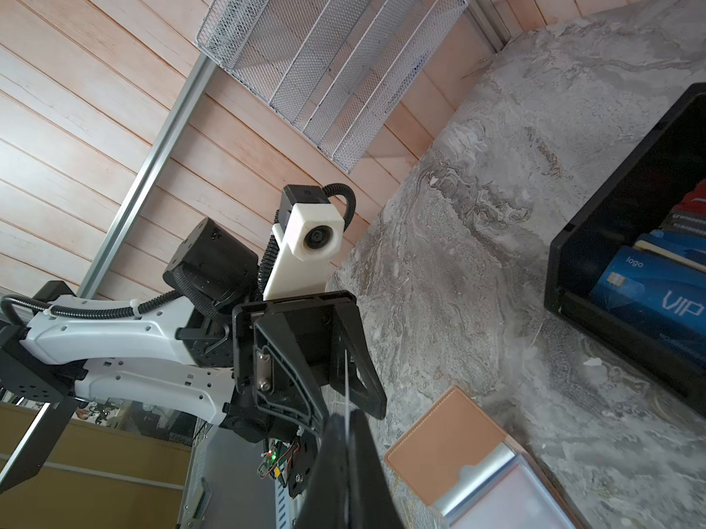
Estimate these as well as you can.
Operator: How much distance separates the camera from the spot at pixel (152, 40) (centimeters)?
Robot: Approx. 50.8 cm
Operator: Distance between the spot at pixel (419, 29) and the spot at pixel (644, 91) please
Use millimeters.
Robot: Approx. 320 mm
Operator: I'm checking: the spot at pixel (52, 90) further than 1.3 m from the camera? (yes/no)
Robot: No
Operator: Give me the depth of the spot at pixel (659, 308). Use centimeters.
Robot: Approx. 23.0 cm
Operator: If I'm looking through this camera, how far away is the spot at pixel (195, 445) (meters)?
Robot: Approx. 0.899 m
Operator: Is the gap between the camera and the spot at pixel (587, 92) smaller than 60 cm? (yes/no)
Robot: Yes
